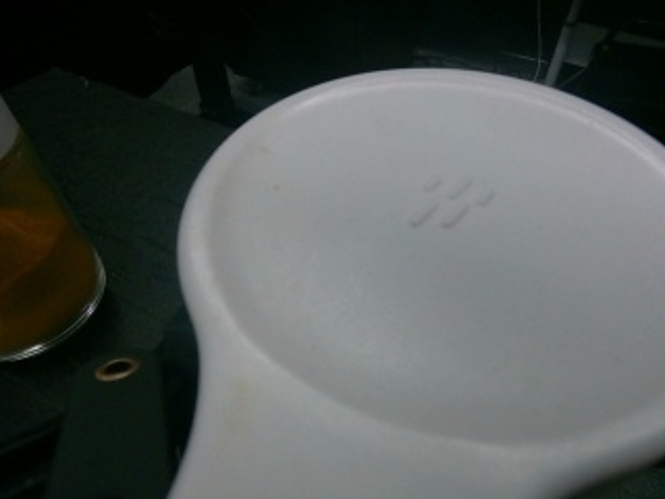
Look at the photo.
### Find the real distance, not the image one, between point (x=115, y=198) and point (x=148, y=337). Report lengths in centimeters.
roughly 10.5 cm

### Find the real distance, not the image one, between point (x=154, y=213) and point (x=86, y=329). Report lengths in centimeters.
roughly 7.8 cm

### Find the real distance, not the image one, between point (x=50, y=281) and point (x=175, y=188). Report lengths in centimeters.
roughly 10.8 cm

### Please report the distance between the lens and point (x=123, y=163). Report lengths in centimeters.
That's 29.5 cm.

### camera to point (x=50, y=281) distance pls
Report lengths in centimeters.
Its depth is about 18.2 cm.

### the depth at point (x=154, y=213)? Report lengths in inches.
The depth is 10.3 in.

